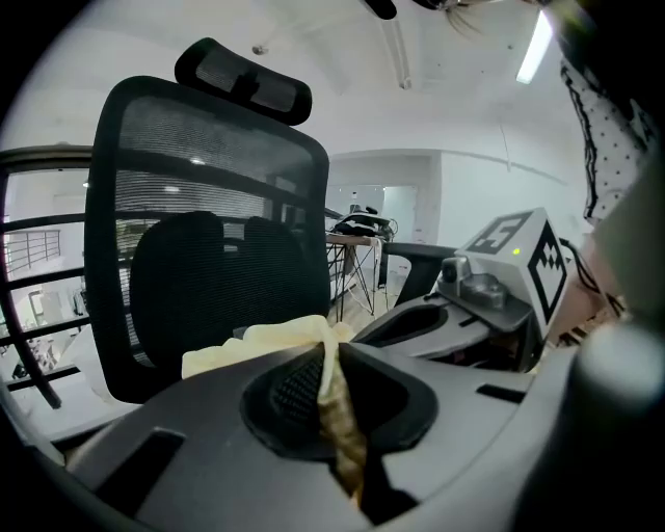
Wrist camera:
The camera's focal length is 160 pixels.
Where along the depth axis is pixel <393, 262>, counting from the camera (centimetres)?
Looks like 394.0 centimetres.
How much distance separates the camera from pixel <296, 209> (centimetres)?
It's 34.5 centimetres away.
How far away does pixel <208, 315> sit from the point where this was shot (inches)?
Pixel <208, 315> sits about 8.1 inches away.
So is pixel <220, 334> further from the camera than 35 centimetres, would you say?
No.
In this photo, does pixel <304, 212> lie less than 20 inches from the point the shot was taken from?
Yes.
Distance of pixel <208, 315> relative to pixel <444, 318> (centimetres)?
It's about 30.0 centimetres.
